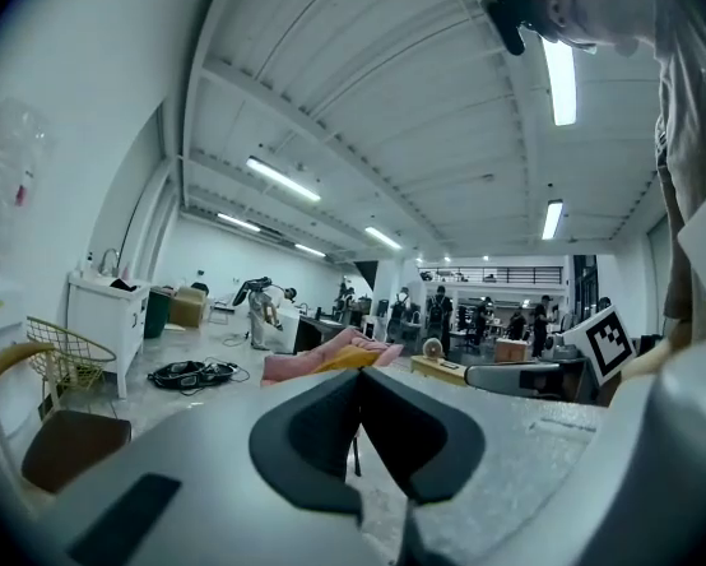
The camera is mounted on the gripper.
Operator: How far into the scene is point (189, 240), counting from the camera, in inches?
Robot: 165.6
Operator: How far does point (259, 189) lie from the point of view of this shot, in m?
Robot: 3.359
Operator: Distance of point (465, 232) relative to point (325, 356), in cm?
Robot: 417.0
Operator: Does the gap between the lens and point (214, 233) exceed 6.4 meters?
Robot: no
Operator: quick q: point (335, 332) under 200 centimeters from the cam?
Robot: no
